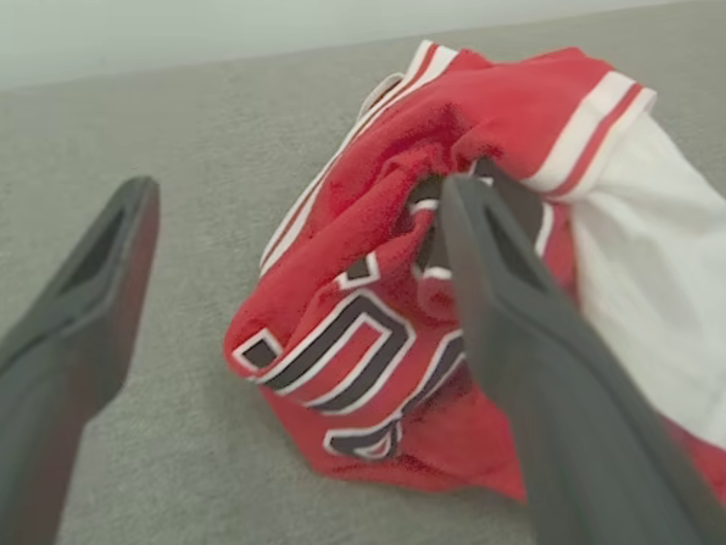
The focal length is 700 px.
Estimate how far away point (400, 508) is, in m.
0.220
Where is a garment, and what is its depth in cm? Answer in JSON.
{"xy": [342, 338], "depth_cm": 20.3}
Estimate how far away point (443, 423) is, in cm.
20.3
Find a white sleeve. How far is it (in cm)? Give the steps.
Location: (656, 237)
Opposite edges: (640, 117), (677, 423)
Apparent size = √((677 − 640)² + (423 − 117)²) = 308 px
Actual size ≈ 9.2 cm
Distance = focal length × actual size / apparent size = 700 × 9.2 / 308 = 20.9 cm
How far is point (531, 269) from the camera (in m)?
0.086
